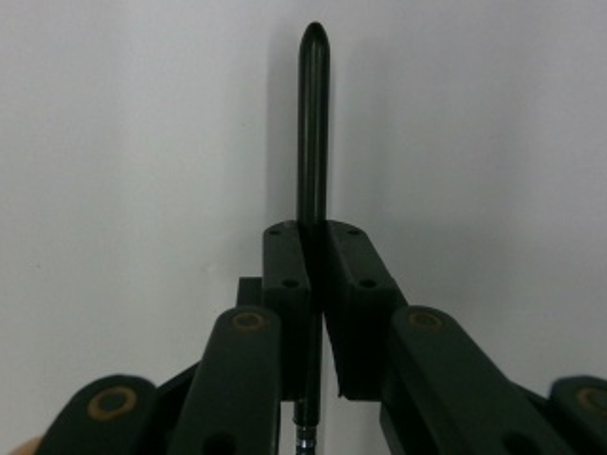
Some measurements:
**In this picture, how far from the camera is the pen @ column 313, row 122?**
0.085 m

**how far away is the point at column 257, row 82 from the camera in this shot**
0.104 m

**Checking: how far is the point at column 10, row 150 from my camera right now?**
0.103 m

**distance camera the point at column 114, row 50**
0.101 m

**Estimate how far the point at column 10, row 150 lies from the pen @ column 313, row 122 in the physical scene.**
0.081 m

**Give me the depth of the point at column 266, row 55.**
0.103 m

